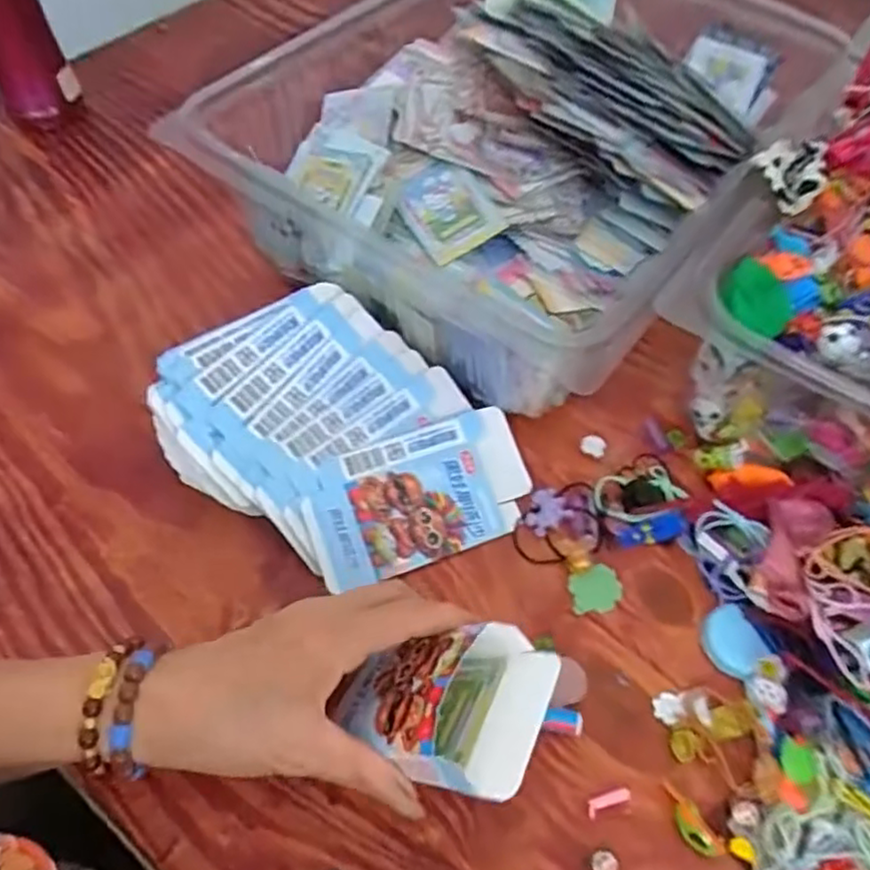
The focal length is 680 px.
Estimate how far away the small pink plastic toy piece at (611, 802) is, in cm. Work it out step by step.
Edges: (587, 811), (629, 790)
Actual size ≈ 2.5 cm
Size in pixels = √((629 − 587)² + (811 − 790)²) = 47 px
Distance = focal length × actual size ÷ size in pixels = 680 × 2.5 ÷ 47 = 36.2 cm
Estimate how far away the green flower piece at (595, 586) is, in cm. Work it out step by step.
Edges: (567, 589), (622, 589)
Actual size ≈ 3.4 cm
Size in pixels = 622 − 567 = 55 px
Distance = focal length × actual size ÷ size in pixels = 680 × 3.4 ÷ 55 = 42.0 cm
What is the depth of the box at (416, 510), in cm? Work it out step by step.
Edges: (309, 535), (522, 462)
Actual size ≈ 14.5 cm
Size in pixels = √((522 − 309)² + (535 − 462)²) = 225 px
Distance = focal length × actual size ÷ size in pixels = 680 × 14.5 ÷ 225 = 43.8 cm
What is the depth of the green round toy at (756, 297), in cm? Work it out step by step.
Edges: (727, 271), (784, 328)
Actual size ≈ 4.7 cm
Size in pixels = √((784 − 727)² + (328 − 271)²) = 81 px
Distance = focal length × actual size ÷ size in pixels = 680 × 4.7 ÷ 81 = 39.5 cm
